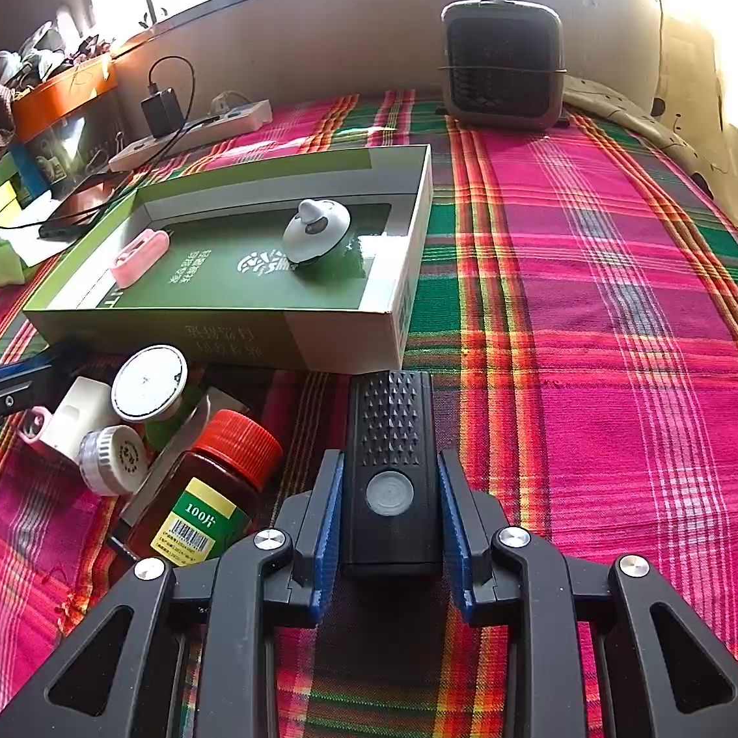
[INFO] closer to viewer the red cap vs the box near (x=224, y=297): the red cap
